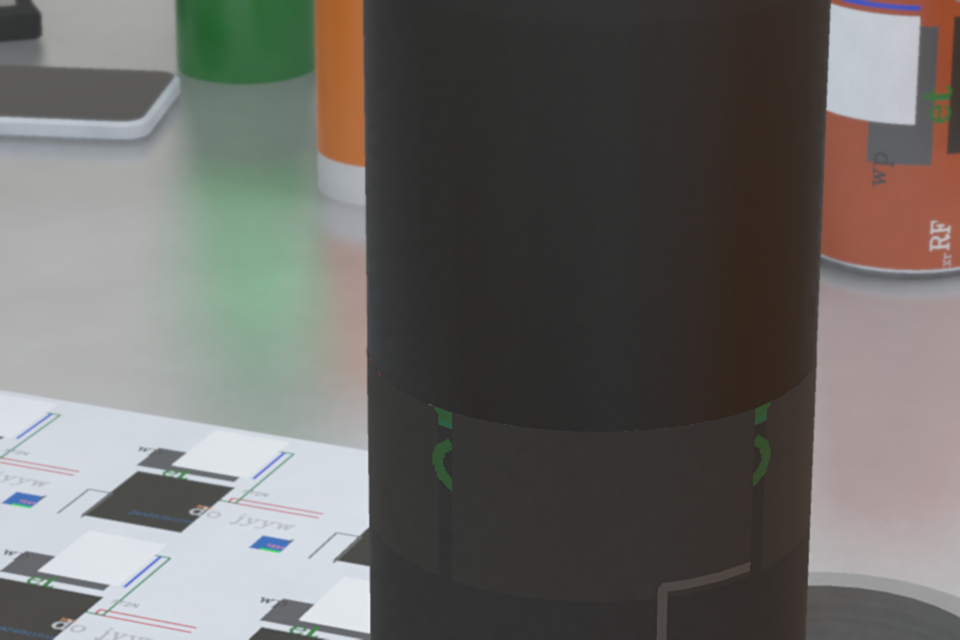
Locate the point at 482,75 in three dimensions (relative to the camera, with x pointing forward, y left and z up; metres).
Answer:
(0.575, 0.000, 0.043)

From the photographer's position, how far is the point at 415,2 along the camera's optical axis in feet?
1.906

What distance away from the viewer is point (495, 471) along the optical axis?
1.972 feet

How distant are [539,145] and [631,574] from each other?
8.6 cm

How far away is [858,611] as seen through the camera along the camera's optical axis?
781 millimetres

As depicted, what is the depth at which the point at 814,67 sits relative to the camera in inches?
23.43

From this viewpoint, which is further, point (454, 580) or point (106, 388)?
point (106, 388)

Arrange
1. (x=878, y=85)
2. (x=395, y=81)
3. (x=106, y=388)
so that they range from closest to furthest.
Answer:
(x=395, y=81), (x=106, y=388), (x=878, y=85)

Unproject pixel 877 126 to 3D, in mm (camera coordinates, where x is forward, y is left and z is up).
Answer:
(1100, -135, 66)

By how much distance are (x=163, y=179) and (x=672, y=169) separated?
2.179 ft

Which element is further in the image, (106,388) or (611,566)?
(106,388)

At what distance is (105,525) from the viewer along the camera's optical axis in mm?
928

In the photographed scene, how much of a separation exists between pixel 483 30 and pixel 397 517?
0.341 feet

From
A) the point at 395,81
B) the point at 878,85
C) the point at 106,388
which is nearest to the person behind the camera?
the point at 395,81

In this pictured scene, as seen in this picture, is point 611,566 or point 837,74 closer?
point 611,566

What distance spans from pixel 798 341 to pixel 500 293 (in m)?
0.062

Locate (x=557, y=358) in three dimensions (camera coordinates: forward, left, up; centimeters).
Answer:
(58.9, -1.4, -0.7)

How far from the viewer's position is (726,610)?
0.615 metres

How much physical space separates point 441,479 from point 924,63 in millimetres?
518

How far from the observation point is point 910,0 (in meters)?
1.081

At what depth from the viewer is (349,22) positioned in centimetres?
117.2

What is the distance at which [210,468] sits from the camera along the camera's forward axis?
3.170 feet

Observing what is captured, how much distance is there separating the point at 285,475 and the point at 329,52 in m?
0.264
